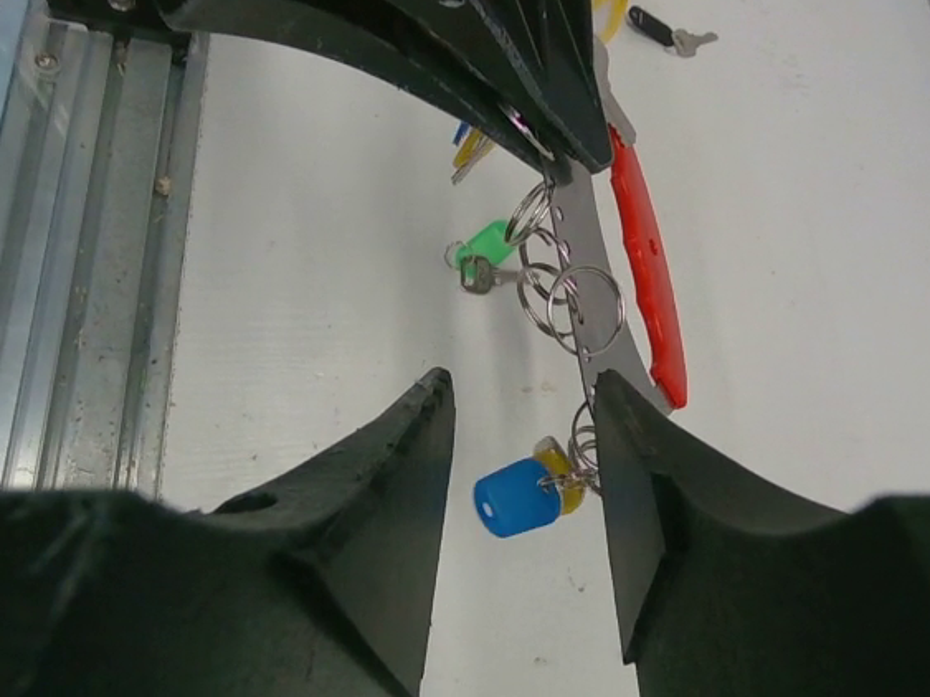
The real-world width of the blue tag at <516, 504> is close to 0.9 in.
